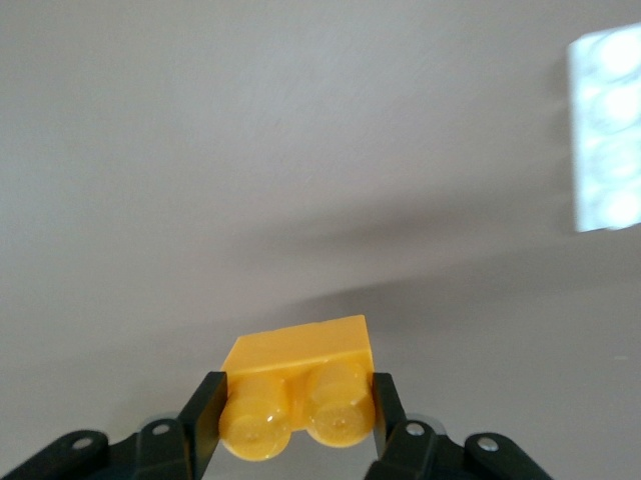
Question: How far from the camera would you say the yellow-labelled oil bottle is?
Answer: I don't see any yellow-labelled oil bottle in this image.

Question: How distant is the spot at pixel <305, 240> from the yellow block at <299, 386>?
Answer: The distance is about 152 mm.

Question: Quick one: the spot at pixel <38, 358> or the spot at pixel <397, 456>, which is farther out from the camera?
Answer: The farther one is the spot at pixel <38, 358>.

Question: Compute the norm of the vector from the spot at pixel <193, 239> to the spot at pixel <402, 250>.
Answer: ~160 mm

